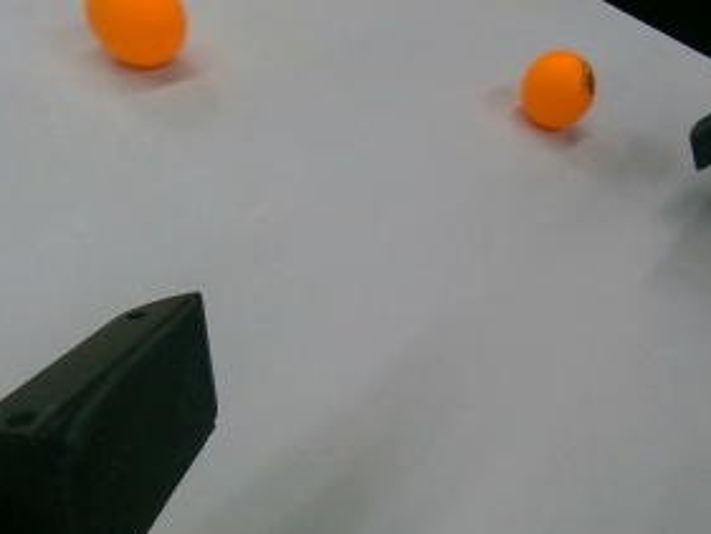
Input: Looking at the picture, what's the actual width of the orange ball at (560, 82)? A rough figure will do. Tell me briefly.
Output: Edge to edge, the orange ball at (560, 82) spans 4 cm.
